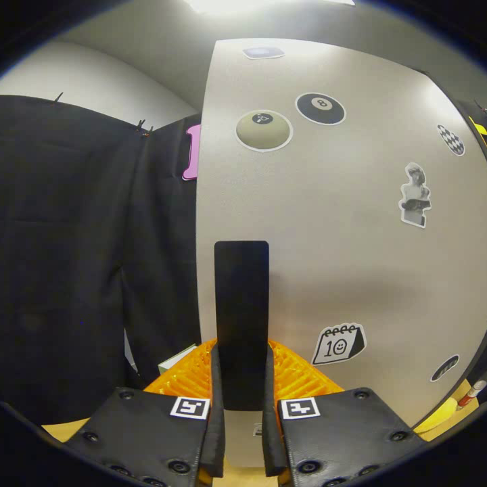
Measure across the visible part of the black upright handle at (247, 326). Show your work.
True size ≈ 3.3 cm
Endpoints: (216, 326), (268, 326)
Apparent size = 268 - 216 = 52 px
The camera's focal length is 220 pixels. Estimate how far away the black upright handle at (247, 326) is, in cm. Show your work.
Depth = focal length × true size / apparent size = 220 × 3.3 / 52 = 14.0 cm
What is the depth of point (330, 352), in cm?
17.3
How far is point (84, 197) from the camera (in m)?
0.505
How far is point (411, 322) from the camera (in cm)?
16.5
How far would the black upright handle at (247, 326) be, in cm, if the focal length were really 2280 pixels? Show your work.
Depth = focal length × true size / apparent size = 2280 × 3.3 / 52 = 144.7 cm
